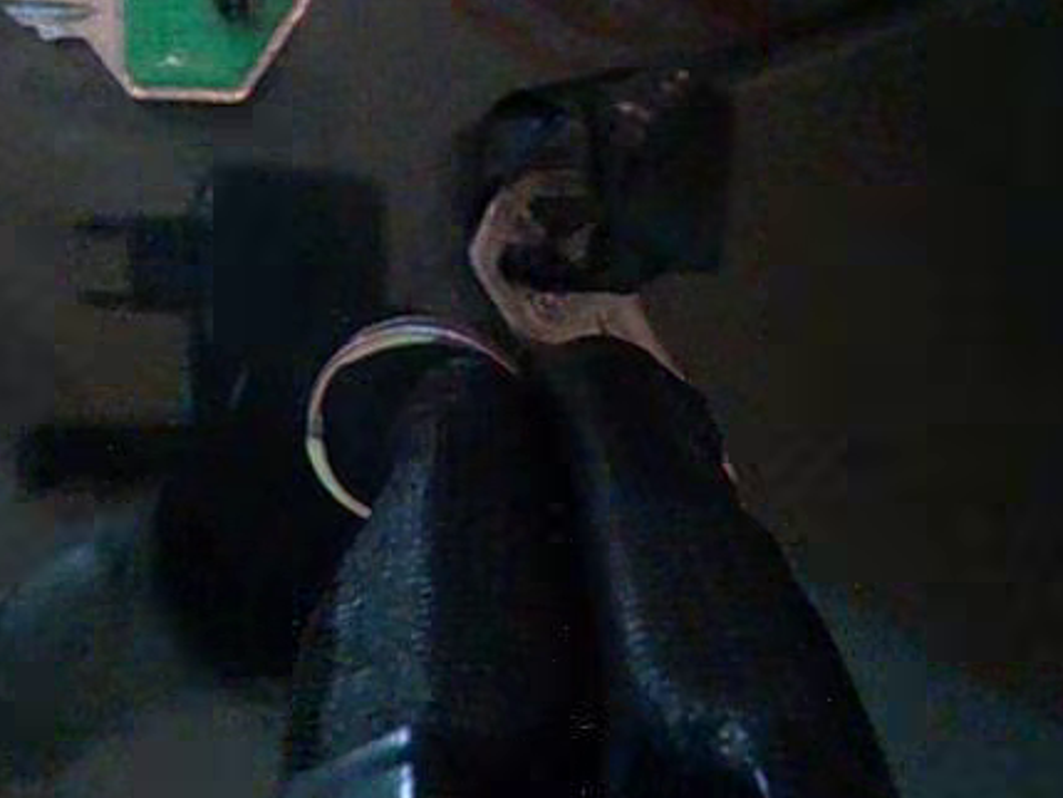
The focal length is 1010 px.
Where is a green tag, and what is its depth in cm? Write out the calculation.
Pixel: (184, 45)
Edge pixels: (125, 14), (293, 24)
Apparent size = sqrt((293 - 125)^2 + (24 - 14)^2) = 168 px
True size ≈ 1.7 cm
Depth = focal length * true size / apparent size = 1010 * 1.7 / 168 = 10.2 cm
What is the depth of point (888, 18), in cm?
12.3
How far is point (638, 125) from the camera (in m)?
0.108
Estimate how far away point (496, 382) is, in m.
0.098
